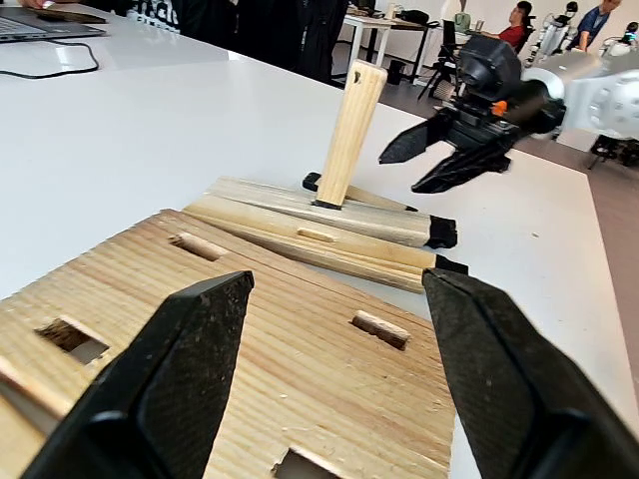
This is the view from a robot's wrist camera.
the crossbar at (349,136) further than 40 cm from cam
Nope.
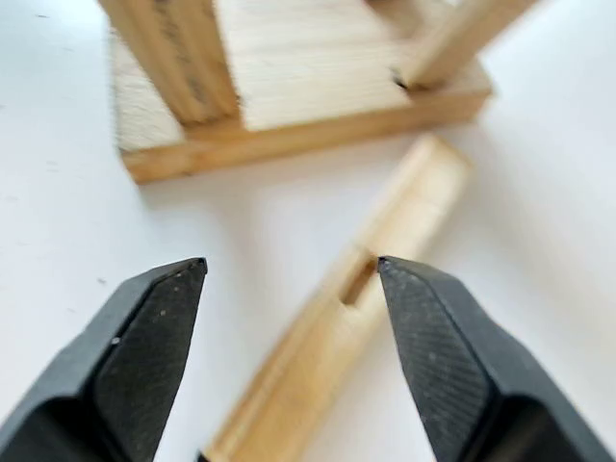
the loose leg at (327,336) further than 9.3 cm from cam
Yep.
